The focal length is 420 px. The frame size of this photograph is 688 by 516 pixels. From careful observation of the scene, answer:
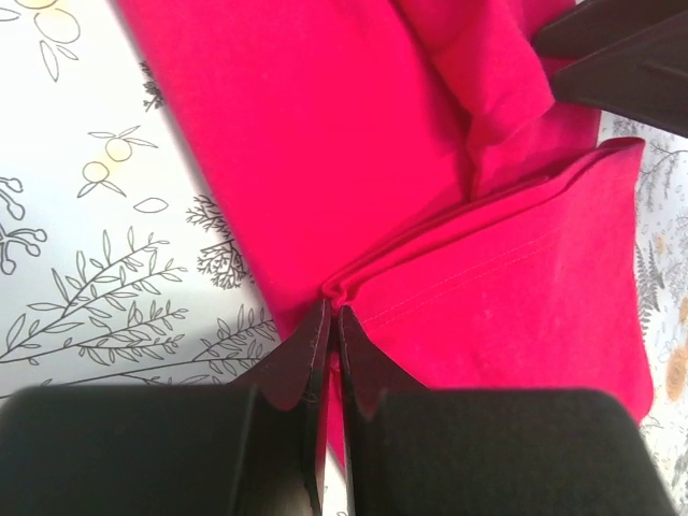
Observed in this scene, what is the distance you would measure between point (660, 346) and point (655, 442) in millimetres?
80

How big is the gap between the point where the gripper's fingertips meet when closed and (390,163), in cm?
6.3

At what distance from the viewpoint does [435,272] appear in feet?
0.55

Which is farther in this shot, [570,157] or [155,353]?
[570,157]

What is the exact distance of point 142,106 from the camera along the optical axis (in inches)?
4.74

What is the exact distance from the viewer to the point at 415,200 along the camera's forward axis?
0.17m

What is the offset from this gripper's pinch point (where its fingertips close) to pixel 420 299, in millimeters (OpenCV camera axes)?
(35, -3, 17)

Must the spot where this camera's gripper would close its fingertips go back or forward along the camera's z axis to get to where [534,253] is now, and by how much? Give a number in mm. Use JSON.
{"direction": "forward", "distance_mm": 41}

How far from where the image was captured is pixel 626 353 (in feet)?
0.83

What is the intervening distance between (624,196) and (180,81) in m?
0.23

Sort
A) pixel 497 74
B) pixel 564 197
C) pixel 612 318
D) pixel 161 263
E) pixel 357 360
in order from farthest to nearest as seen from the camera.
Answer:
1. pixel 612 318
2. pixel 564 197
3. pixel 497 74
4. pixel 161 263
5. pixel 357 360

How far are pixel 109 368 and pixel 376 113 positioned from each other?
12.5cm

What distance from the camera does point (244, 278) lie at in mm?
141

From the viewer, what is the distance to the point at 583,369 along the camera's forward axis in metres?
0.23

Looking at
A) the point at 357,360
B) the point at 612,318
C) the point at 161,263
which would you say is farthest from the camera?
the point at 612,318

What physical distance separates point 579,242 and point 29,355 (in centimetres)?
23.2

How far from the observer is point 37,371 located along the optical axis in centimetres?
11.1

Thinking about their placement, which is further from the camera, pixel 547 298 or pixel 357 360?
pixel 547 298

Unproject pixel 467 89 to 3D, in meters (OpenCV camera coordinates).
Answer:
(0.049, -0.065, 0.157)

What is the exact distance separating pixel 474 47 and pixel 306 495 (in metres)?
0.15

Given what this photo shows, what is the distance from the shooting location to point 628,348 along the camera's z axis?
255mm

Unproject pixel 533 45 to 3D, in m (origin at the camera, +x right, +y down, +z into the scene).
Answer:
(0.098, -0.107, 0.206)

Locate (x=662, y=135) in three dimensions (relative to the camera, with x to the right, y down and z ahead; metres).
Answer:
(0.246, -0.095, 0.313)

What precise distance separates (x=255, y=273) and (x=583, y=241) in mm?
173

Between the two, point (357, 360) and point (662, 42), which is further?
point (662, 42)

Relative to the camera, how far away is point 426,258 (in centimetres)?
16.4

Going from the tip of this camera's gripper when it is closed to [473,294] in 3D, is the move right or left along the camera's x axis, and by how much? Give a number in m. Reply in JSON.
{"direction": "right", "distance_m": 0.060}
